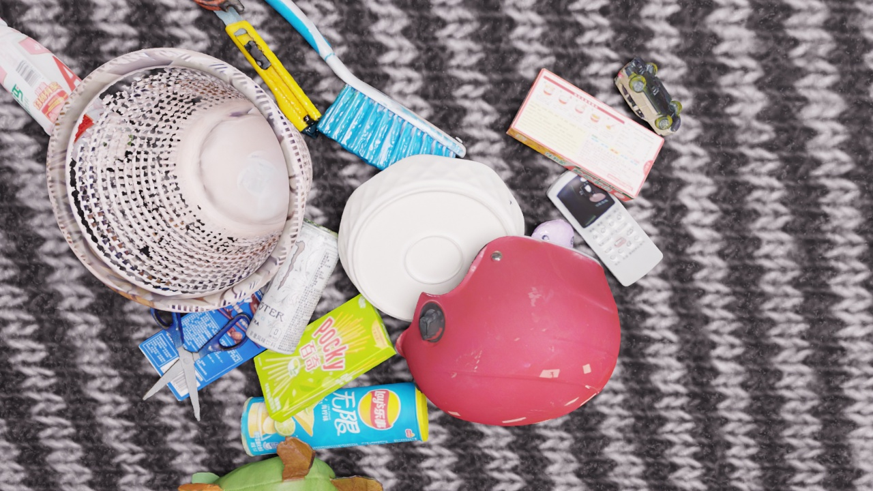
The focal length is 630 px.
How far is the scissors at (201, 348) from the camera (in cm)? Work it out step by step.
Opposite edges: (143, 398), (260, 292)
True size parallel to the image plane ~ 18.4 cm
Apparent size = sqrt((260 - 143)**2 + (398 - 292)**2) = 158 px
Distance from the camera = focal length * true size / apparent size = 630 * 18.4 / 158 = 73.4 cm
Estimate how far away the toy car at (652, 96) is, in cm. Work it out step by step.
Opposite edges: (628, 62), (673, 133)
True size parallel to the image plane ~ 9.1 cm
Apparent size = sqrt((673 - 628)**2 + (133 - 62)**2) = 84 px
Distance from the camera = focal length * true size / apparent size = 630 * 9.1 / 84 = 68.2 cm
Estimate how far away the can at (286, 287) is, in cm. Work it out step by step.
Opposite edges: (323, 227), (266, 348)
True size parallel to the image plane ~ 15.1 cm
Apparent size = sqrt((323 - 266)**2 + (348 - 227)**2) = 134 px
Distance from the camera = focal length * true size / apparent size = 630 * 15.1 / 134 = 71.0 cm
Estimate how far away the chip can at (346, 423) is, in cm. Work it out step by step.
Opposite edges: (241, 427), (428, 410)
True size parallel to the image plane ~ 22.2 cm
Apparent size = sqrt((428 - 241)**2 + (427 - 410)**2) = 188 px
Distance from the camera = focal length * true size / apparent size = 630 * 22.2 / 188 = 74.4 cm
